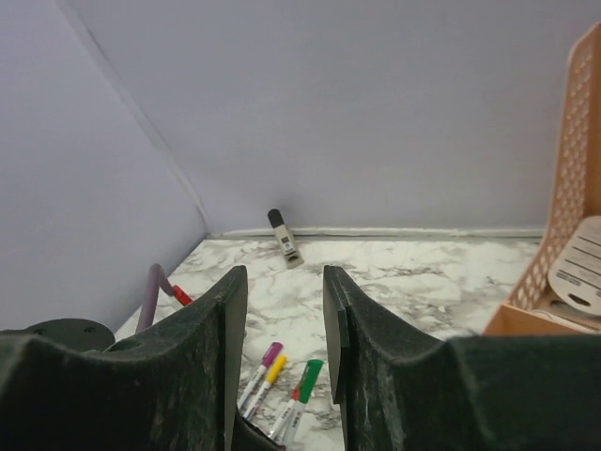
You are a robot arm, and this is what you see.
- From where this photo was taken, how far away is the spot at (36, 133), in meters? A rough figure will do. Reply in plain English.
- From the viewpoint of this photo, the spot at (36, 133) is 0.63 m away.
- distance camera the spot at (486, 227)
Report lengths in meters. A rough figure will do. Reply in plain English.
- The spot at (486, 227) appears at a camera distance of 0.60 m.
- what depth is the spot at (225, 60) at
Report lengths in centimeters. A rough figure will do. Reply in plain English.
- The camera sees the spot at (225, 60) at a depth of 62 cm.
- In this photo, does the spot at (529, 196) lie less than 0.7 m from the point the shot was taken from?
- yep
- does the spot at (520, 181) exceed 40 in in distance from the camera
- nope
